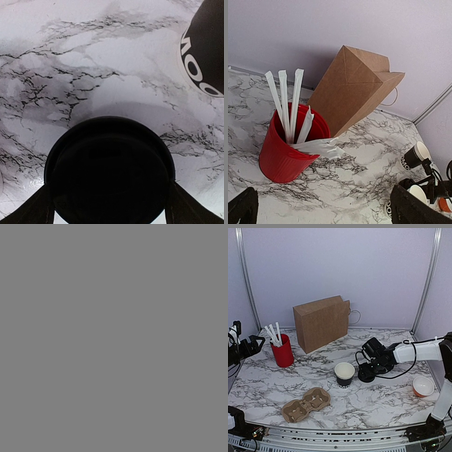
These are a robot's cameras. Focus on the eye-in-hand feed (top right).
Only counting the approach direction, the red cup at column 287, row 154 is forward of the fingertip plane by 0.126 meters.
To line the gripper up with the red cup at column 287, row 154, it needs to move 0.056 meters left.
